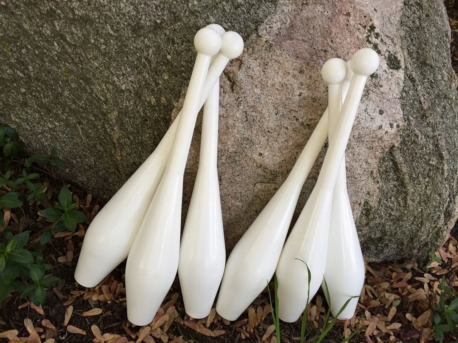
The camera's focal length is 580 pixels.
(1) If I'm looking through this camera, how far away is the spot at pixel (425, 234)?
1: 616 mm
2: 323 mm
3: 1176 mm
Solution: 3
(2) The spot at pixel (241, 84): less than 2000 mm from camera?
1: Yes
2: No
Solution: 1
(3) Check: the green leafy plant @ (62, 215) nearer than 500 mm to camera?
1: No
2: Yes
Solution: 1
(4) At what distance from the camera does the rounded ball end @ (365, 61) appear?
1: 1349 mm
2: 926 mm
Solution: 2
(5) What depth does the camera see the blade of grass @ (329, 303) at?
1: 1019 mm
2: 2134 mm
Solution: 1
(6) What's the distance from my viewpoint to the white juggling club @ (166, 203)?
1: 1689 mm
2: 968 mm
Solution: 2
